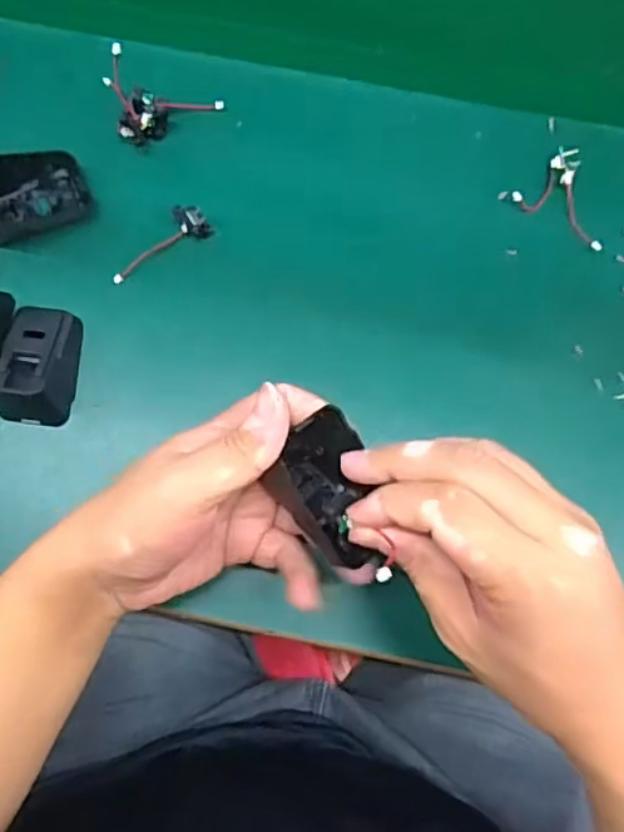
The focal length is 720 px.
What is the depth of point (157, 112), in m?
0.438
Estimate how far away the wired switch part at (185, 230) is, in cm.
44.1
